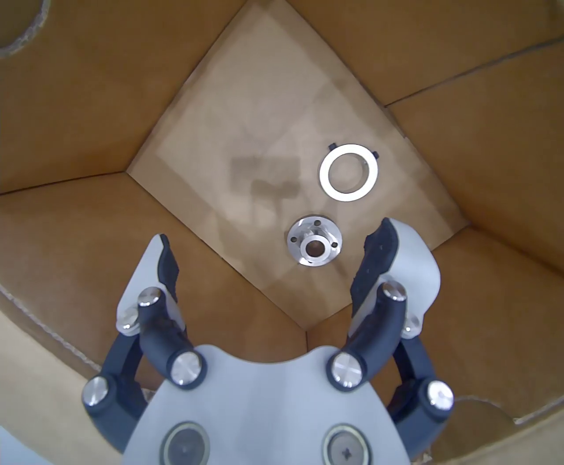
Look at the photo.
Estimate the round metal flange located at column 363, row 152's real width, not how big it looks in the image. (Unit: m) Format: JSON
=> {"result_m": 0.052}
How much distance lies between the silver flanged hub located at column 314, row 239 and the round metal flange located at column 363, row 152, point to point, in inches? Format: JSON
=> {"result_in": 3.6}
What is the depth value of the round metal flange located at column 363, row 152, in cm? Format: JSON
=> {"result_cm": 17.9}
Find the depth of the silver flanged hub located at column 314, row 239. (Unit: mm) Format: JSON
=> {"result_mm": 206}
